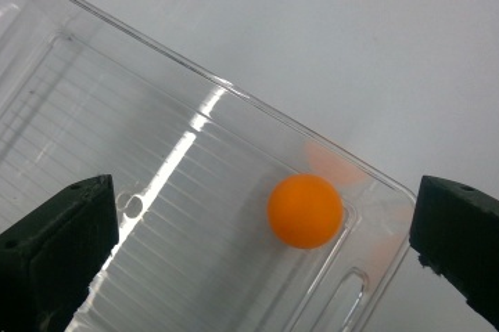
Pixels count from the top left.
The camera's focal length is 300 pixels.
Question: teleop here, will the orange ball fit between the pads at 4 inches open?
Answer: Yes.

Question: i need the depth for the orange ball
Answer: 6 inches.

